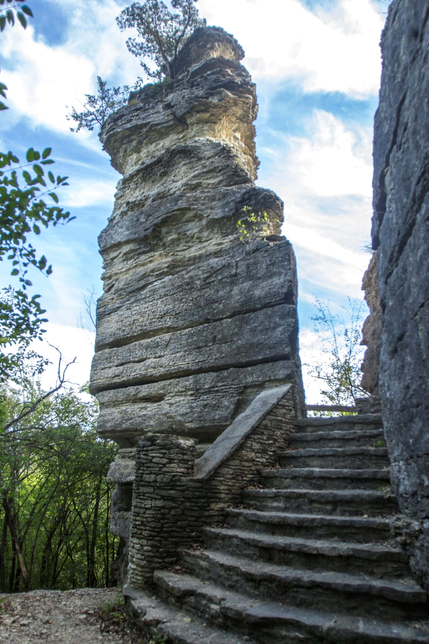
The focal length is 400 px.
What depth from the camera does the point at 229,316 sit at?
7059mm

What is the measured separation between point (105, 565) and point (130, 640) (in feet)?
38.4

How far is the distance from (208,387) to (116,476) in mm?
2450

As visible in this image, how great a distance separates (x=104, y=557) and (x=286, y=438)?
1286 cm

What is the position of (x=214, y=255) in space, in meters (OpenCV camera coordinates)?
(0.01, -1.27, 7.76)

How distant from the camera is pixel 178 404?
6.99m

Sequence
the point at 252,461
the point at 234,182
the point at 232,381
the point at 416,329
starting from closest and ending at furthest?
the point at 416,329, the point at 252,461, the point at 232,381, the point at 234,182

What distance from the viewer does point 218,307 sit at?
23.7ft

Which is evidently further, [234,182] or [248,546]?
[234,182]

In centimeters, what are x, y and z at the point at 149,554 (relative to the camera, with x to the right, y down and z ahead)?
(-74, 265, 461)

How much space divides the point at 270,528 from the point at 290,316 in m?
3.22

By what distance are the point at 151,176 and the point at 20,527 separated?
36.9 ft

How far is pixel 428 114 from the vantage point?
2.94 metres

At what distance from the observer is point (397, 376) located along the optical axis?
11.6ft

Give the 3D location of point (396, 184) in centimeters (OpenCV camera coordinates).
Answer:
(164, -124, 365)

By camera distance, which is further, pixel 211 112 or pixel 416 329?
pixel 211 112

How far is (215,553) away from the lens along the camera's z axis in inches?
165

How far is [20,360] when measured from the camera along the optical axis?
32.7 feet

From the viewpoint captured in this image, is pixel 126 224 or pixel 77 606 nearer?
pixel 77 606

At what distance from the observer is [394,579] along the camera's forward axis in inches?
120

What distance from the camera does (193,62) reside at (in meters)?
11.6

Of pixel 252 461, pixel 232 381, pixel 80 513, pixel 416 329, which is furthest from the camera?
pixel 80 513

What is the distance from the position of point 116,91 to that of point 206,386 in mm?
10267
